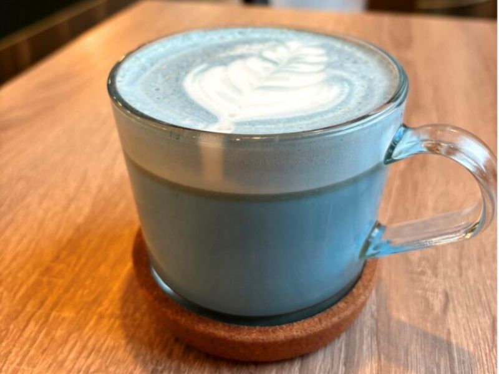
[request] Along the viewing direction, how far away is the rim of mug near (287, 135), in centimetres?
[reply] Close to 24.8 centimetres.
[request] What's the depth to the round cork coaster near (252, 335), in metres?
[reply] About 0.285 metres from the camera.
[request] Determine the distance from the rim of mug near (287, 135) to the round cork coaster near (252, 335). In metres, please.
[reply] That's roughly 0.079 metres.
